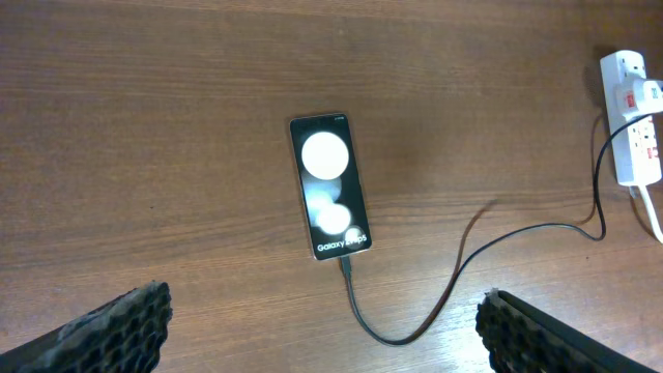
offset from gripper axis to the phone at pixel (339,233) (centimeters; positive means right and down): (0.8, 15.0)
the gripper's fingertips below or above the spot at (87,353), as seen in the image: above
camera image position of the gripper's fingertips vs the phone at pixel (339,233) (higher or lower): lower
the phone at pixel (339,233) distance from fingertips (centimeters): 29.9
